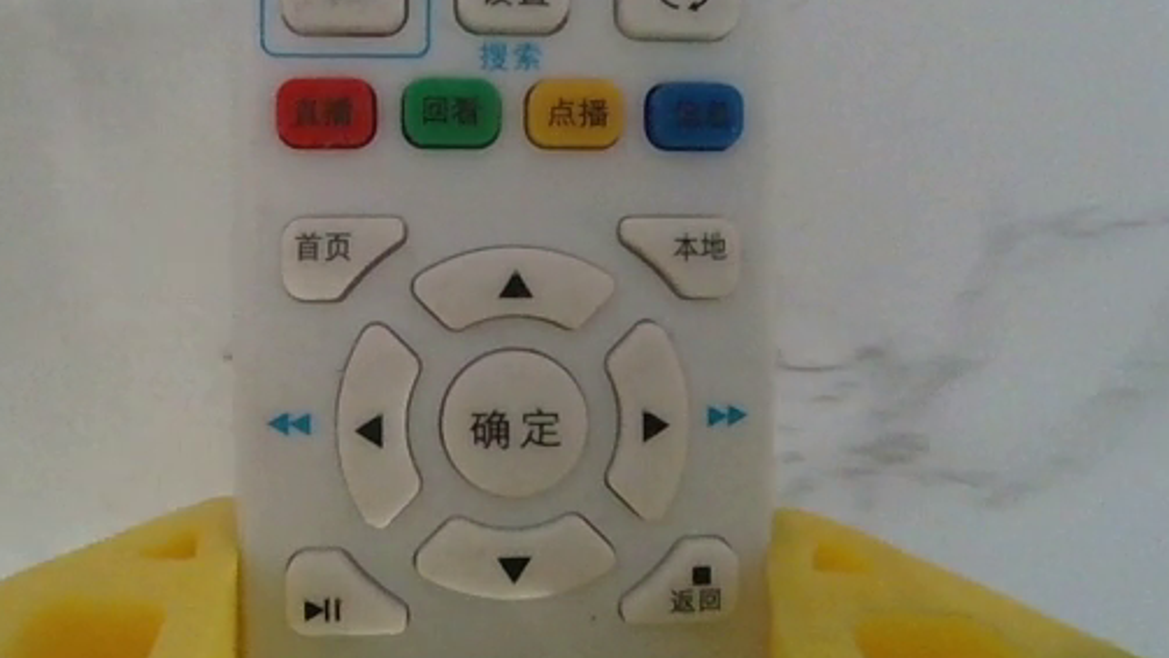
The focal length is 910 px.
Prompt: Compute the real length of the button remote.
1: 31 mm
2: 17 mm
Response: 2

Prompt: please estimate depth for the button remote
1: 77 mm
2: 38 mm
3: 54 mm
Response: 1

